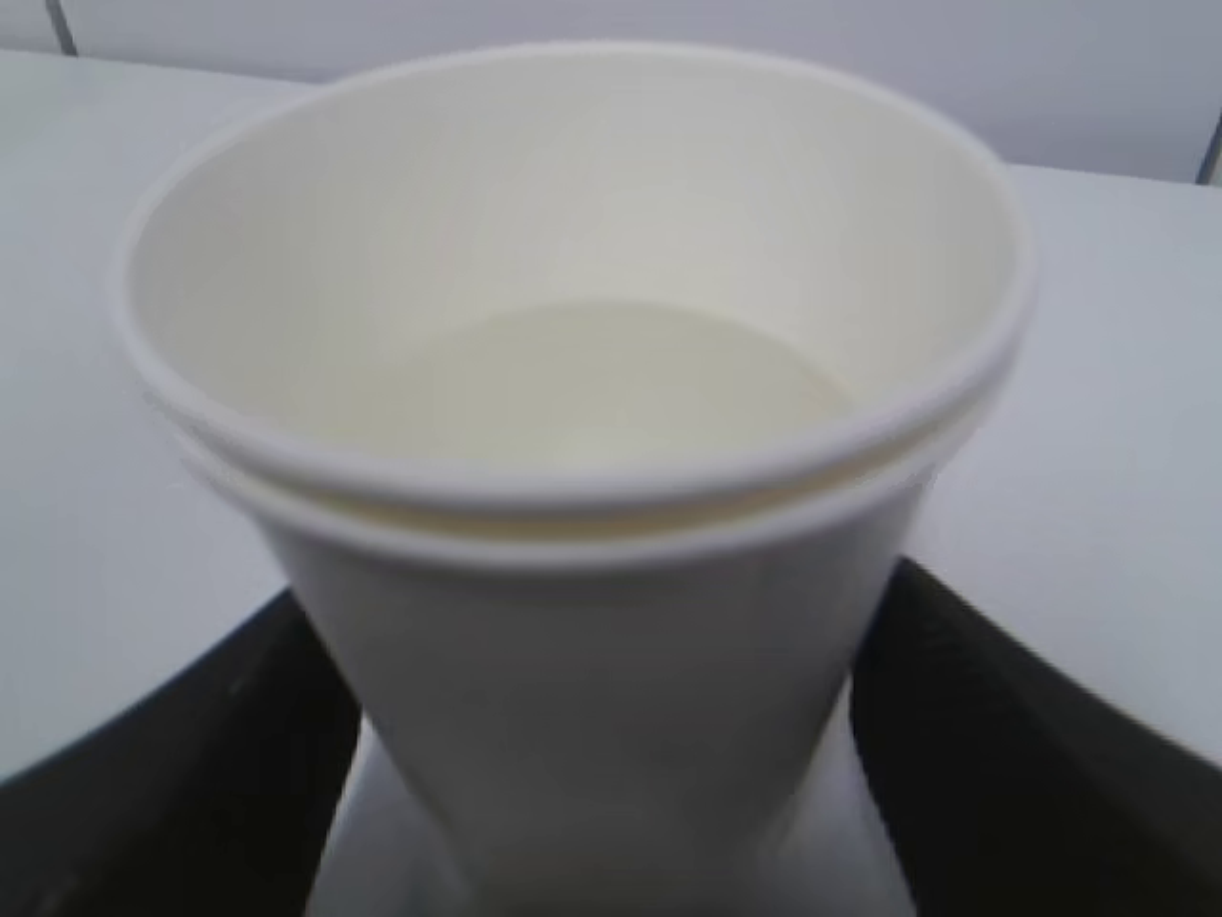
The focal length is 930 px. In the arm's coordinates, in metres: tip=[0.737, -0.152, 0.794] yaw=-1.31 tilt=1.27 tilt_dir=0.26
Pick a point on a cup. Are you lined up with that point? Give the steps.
Cup: pixel (583, 358)
Going straight down, the gripper lands at: (607, 733)
Gap right in the image ≈ -0.002 m
Gap up in the image ≈ 0.023 m
Image right, in the arm's axes = (cos(yaw), sin(yaw)) = (cos(-1.31), sin(-1.31)) = (0.258, -0.966)
Image up, in the arm's axes = (-sin(yaw), cos(yaw)) = (0.966, 0.258)
Move = gap right × image right + gap up × image up = -0.002 × (0.258, -0.966) + 0.023 × (0.966, 0.258) = (0.022, 0.008) m
New position = tip + move = (0.737, -0.152) + (0.022, 0.008) = (0.759, -0.144) m
Distance to move = √(0.022² + 0.008²) = 0.023 m
Lined up (within 0.02 m)? 0.023 ≥ 0.02, so no
